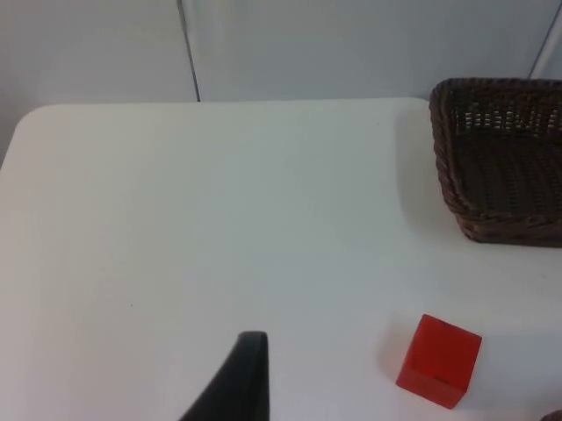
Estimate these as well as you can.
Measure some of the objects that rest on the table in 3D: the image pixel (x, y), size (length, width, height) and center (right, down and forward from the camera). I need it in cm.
- red cube: [439, 362]; [5.1, 4.9, 5.0]; [12.7, 12.6, 44.1] cm

